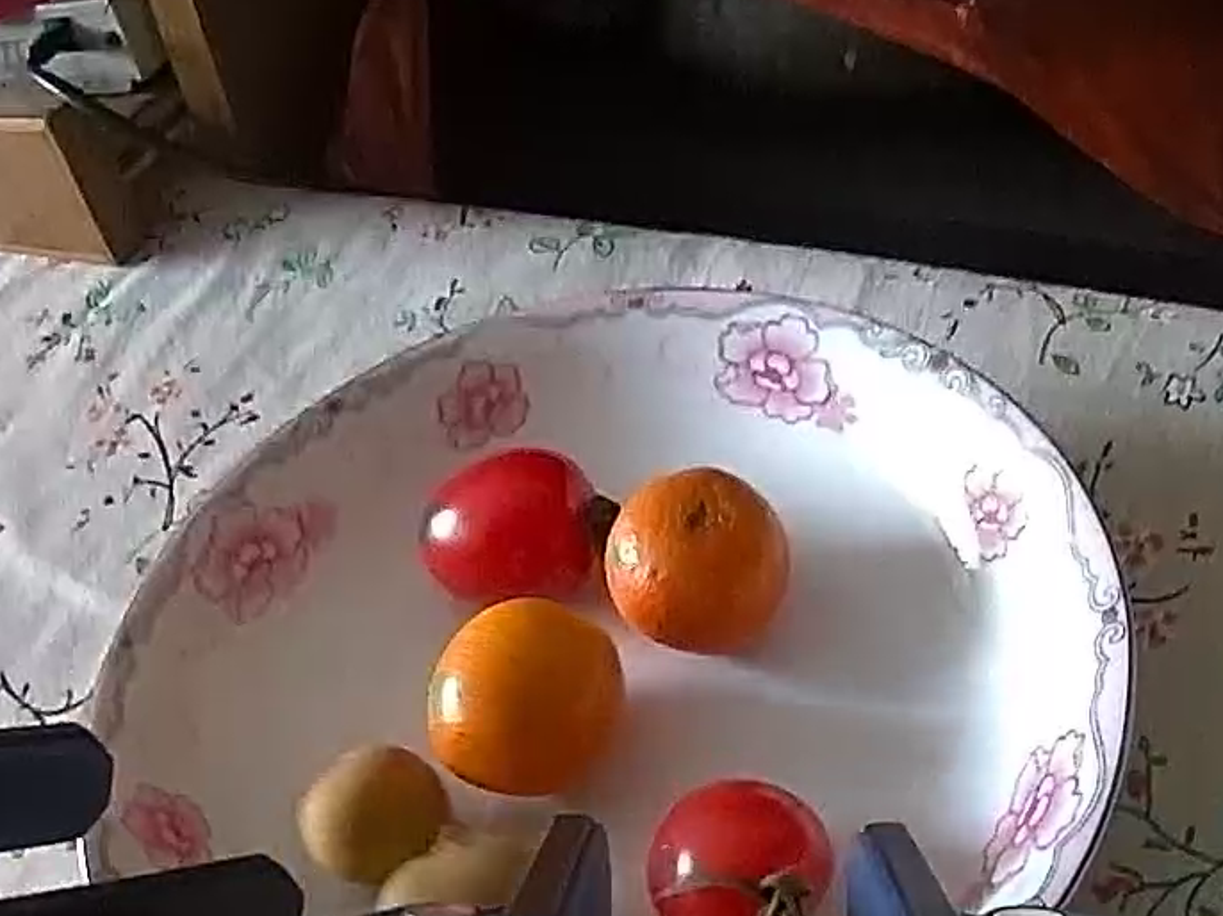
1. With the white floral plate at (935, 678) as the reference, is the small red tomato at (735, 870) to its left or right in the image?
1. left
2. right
1
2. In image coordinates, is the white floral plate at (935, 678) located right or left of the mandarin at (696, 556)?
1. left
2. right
2
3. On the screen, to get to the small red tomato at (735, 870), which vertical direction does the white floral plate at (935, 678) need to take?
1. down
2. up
1
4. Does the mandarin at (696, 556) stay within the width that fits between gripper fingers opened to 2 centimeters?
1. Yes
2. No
2
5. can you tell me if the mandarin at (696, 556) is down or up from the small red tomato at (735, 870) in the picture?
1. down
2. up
2
